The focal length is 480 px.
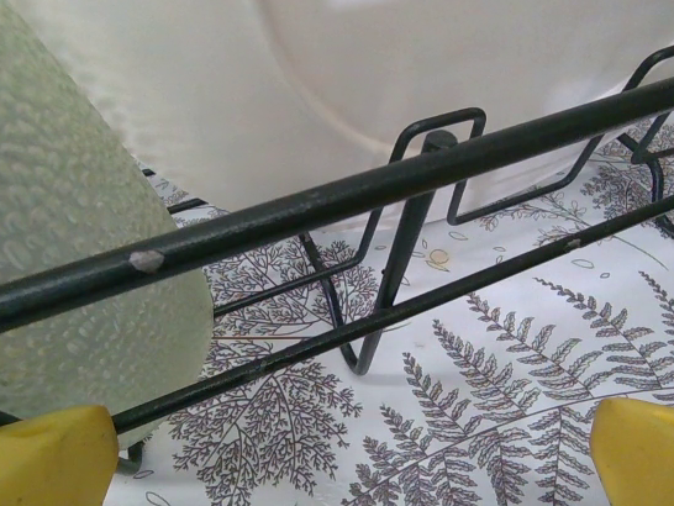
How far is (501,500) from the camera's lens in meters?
0.144

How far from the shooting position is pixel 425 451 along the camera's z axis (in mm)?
153

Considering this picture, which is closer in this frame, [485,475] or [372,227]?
[485,475]

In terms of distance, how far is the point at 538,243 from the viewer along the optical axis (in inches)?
7.97

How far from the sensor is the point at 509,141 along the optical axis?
0.071 metres

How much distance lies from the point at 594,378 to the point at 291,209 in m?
0.147

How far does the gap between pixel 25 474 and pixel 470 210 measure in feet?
0.590

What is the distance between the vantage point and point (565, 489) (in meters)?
0.145

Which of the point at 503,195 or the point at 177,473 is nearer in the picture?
the point at 177,473

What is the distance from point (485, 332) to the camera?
7.00 inches

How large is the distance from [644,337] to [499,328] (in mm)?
53

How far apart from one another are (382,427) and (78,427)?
0.099m

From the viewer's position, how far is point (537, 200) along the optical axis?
0.218 meters

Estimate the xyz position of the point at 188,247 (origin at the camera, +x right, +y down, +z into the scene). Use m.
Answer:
(-0.020, -0.001, 0.064)

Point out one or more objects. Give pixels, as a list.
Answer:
- pale-green cup (48, 230)
- white plate (468, 45)

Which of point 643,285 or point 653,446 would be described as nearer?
point 653,446

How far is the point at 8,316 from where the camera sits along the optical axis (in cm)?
6.0

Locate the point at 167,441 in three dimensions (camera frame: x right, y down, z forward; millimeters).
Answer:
(-55, 61, 158)
